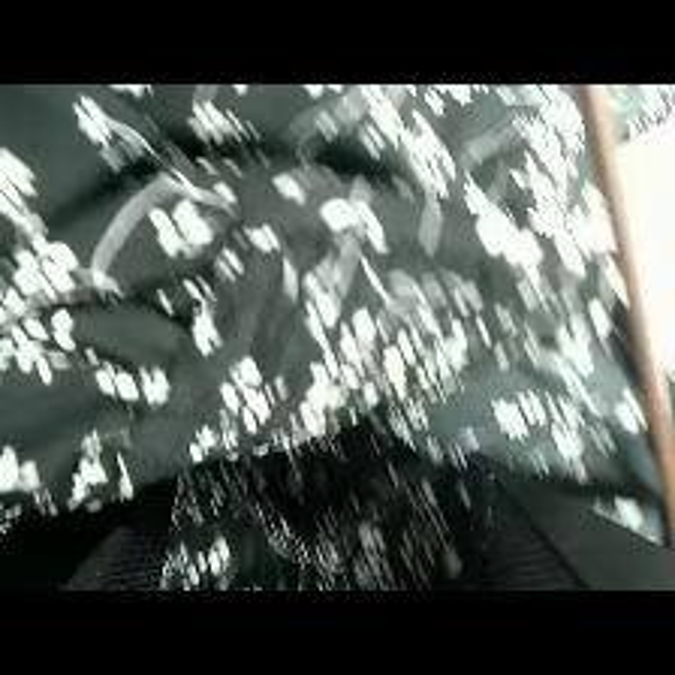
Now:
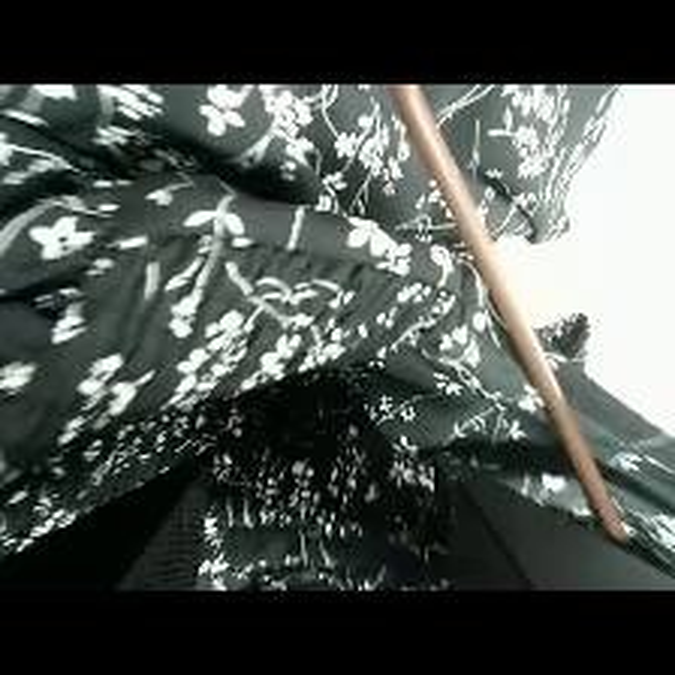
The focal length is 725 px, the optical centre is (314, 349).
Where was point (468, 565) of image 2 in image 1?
on the gripper
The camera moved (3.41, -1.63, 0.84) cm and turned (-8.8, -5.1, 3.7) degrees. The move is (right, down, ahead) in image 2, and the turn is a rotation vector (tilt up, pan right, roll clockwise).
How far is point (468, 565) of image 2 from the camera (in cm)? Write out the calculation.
Same point in image 1: it moves with the camera, so can't triangulate
Estimated depth ≈ 10.1 cm
